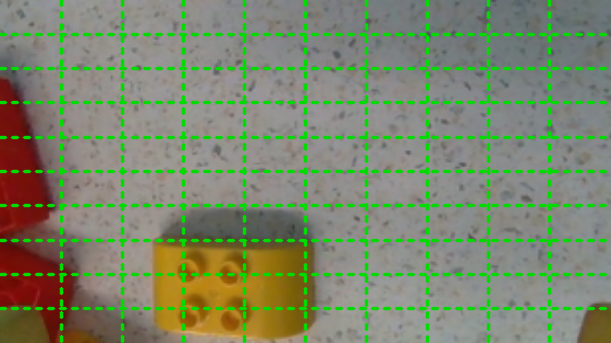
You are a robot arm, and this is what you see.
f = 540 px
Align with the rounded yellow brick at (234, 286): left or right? Left.
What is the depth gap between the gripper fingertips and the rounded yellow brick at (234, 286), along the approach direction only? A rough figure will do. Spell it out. Eight centimetres.
